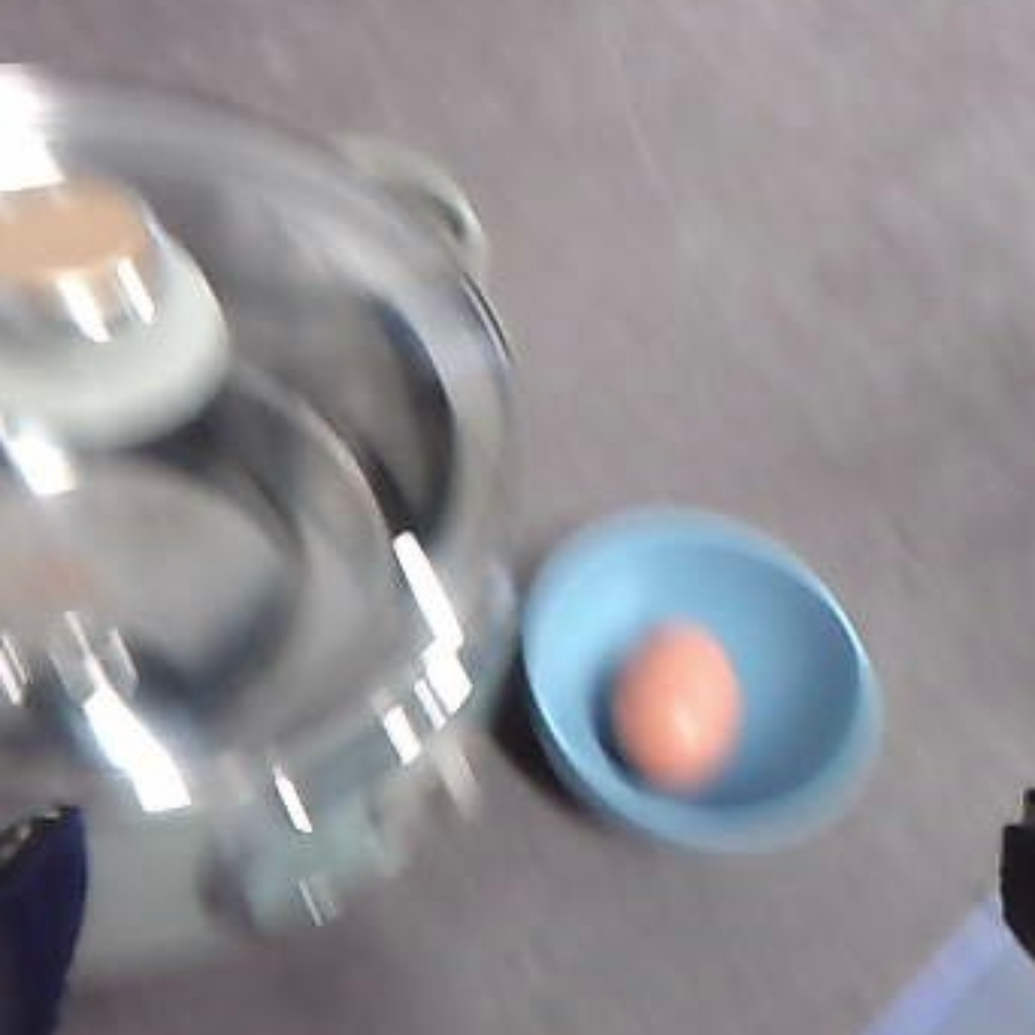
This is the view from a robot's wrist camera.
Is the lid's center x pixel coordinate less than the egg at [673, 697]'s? yes
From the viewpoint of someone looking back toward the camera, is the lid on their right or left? right
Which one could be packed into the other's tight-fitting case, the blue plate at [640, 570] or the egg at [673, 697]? the egg
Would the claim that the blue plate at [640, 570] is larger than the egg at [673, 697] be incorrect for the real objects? no
